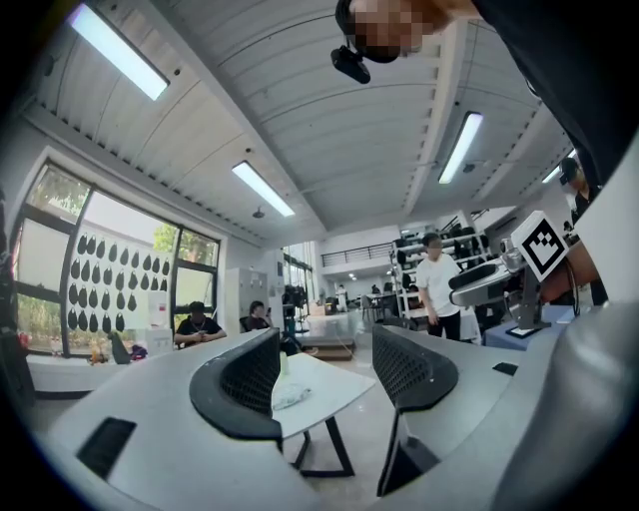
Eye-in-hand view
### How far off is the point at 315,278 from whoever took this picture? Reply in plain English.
Measured from the camera, the point at 315,278 is 5.328 m away.

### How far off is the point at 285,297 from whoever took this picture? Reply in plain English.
Measured from the camera, the point at 285,297 is 4.608 m away.

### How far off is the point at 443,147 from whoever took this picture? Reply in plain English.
Measured from the camera, the point at 443,147 is 1.529 m away.

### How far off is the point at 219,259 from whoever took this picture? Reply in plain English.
Measured from the camera, the point at 219,259 is 2.860 m away.

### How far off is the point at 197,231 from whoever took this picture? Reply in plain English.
Measured from the camera, the point at 197,231 is 2.450 m away.

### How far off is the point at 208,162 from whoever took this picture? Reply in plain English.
Measured from the camera, the point at 208,162 is 1.449 m away.

